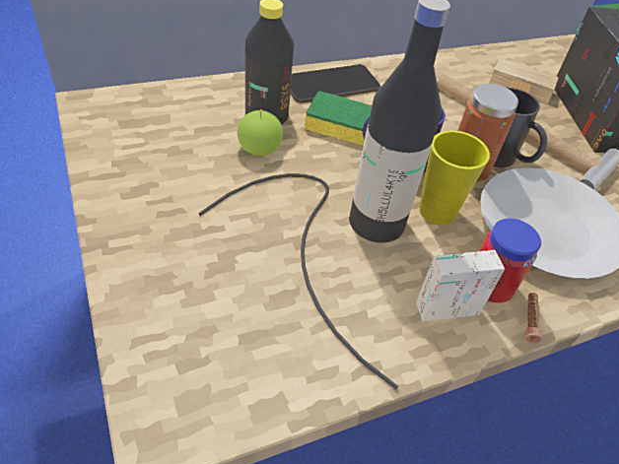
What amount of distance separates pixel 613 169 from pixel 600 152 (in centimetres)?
5.9

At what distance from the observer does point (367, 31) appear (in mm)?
1213

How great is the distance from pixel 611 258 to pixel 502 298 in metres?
0.180

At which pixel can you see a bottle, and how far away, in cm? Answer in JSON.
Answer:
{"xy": [400, 132], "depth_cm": 58.7}

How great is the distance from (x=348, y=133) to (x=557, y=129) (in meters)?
0.371

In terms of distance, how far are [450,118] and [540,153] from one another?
17.5cm

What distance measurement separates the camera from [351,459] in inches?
46.27

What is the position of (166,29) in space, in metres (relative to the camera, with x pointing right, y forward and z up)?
(-0.265, 1.054, 0.376)

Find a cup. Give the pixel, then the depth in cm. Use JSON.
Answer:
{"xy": [449, 177], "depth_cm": 67.6}

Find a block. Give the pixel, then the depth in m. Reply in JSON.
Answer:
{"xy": [525, 76], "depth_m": 0.971}

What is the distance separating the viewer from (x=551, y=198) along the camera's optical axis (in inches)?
31.41

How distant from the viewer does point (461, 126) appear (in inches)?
30.25

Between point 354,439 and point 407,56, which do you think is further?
point 354,439

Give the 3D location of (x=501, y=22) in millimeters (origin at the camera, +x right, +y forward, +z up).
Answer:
(462, 1330, 506)

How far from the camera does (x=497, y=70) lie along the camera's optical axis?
0.977 meters

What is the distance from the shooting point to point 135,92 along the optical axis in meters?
0.881

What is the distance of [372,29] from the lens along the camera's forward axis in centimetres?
121.4

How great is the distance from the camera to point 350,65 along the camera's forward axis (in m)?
0.980

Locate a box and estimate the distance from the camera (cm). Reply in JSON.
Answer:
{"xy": [610, 79], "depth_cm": 84.9}
